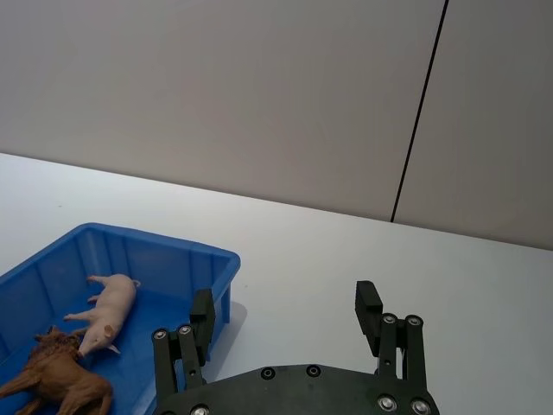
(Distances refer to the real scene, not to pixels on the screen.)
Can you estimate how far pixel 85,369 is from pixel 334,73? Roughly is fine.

Just about 0.44 m.

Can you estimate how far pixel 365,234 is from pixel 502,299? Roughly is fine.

Just about 0.18 m.

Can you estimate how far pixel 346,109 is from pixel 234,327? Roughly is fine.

Just about 0.33 m.

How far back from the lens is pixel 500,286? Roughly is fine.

0.41 m.

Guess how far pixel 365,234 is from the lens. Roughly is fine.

About 0.50 m from the camera.

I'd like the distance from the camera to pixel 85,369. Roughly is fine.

I'd say 0.26 m.

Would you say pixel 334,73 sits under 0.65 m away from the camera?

Yes.

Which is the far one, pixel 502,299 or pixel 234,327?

Pixel 502,299 sits farther back.

